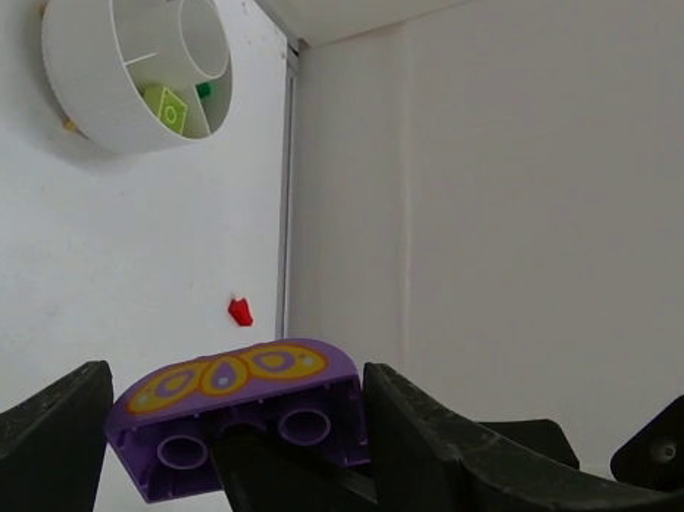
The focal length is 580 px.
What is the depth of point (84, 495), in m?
0.124
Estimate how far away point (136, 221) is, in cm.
53.5
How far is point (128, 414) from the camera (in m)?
0.140
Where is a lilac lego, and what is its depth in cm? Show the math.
Pixel: (293, 389)
Edges: (109, 441), (359, 395)
Size in pixels = √((359 − 109)² + (441 − 395)²) = 254 px
Actual size ≈ 6.2 cm
Depth = focal length × actual size ÷ size in pixels = 580 × 6.2 ÷ 254 = 14.2 cm
